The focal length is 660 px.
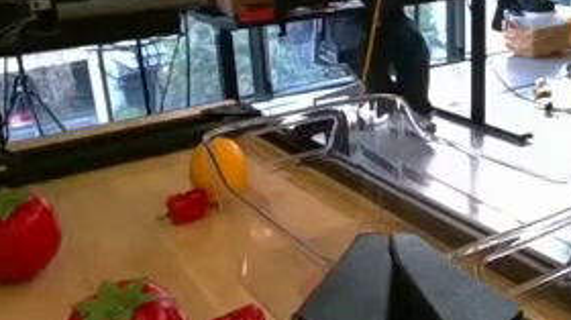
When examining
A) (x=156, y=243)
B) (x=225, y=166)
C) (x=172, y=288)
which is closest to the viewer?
(x=172, y=288)

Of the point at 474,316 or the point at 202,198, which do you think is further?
the point at 202,198

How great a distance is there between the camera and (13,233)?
1.642ft

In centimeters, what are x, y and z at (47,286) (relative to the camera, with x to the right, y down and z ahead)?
(-17.7, 9.5, 51.4)

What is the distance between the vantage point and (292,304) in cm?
45.6

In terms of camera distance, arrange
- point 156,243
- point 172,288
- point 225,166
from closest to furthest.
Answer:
1. point 172,288
2. point 156,243
3. point 225,166

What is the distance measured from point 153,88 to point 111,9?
2.180 metres

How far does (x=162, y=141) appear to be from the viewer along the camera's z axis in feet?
2.604

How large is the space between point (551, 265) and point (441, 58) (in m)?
4.118

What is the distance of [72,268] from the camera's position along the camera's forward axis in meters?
0.540

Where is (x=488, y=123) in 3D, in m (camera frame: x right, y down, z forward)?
(1.098, -0.199, 3.506)

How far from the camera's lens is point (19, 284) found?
1.713 ft

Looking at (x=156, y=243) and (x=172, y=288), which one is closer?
(x=172, y=288)

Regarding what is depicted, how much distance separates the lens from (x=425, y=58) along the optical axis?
3248 millimetres

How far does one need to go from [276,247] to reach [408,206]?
0.116m

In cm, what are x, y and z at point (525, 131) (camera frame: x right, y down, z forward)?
(123.4, -14.7, 332.2)

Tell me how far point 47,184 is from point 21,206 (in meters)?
0.228

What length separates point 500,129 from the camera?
132.45 inches

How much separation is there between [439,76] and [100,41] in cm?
334.2

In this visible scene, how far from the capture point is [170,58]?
321.5cm

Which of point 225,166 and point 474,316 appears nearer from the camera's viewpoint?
point 474,316

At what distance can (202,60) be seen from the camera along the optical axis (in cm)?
326.8

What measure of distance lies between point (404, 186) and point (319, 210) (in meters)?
0.081
